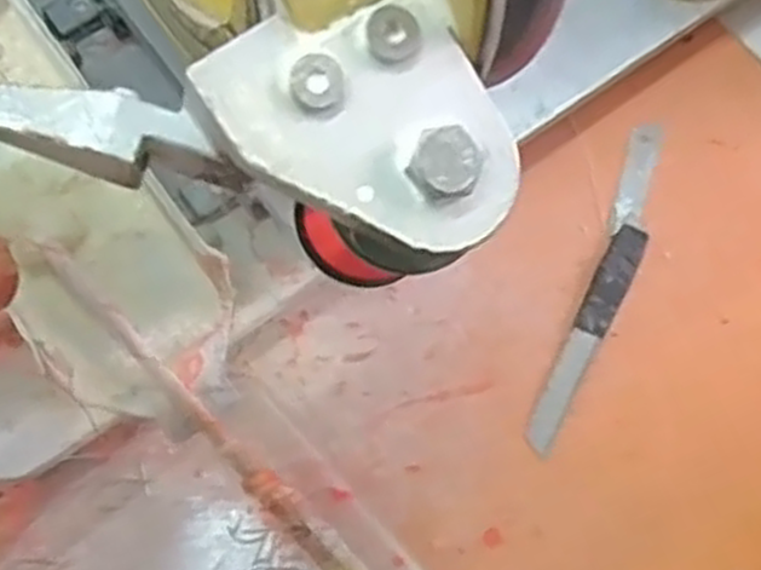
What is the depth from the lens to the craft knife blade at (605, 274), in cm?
28.2
